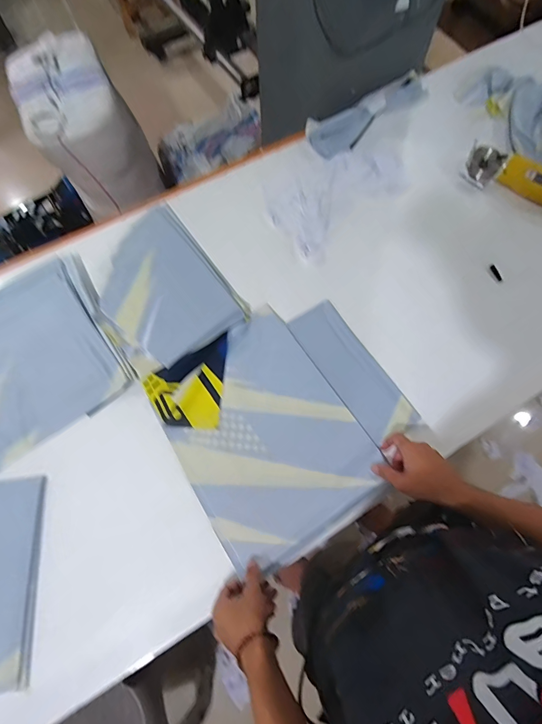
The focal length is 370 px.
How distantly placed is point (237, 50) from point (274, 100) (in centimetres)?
67.0

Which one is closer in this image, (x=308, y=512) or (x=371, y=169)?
(x=308, y=512)

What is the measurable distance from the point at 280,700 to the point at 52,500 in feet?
1.540

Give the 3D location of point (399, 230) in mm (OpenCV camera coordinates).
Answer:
(284, -290, 825)

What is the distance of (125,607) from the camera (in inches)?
26.58

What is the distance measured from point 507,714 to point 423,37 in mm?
1163

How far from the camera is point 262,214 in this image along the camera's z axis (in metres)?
0.803

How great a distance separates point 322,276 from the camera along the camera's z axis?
0.799 m

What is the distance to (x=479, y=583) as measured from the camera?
1.012 feet

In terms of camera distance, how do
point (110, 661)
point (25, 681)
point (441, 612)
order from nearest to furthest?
1. point (441, 612)
2. point (25, 681)
3. point (110, 661)

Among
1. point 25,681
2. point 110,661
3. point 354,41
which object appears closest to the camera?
point 25,681

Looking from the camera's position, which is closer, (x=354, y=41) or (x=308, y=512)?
(x=308, y=512)

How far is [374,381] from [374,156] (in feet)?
1.745

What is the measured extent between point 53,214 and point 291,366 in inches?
56.27

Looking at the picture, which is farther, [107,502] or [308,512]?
[107,502]

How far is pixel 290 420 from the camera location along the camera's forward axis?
2.184 ft

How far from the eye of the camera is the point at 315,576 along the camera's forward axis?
1.253 metres

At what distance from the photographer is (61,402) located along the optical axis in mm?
669

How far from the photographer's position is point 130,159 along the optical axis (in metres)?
1.290

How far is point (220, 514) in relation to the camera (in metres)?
0.618

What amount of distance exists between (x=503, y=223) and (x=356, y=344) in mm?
433

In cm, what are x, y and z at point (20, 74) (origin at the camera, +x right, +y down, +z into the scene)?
(-81.6, -93.5, 121.9)

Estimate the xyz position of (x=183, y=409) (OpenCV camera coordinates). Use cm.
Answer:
(-15.7, 8.4, 66.6)
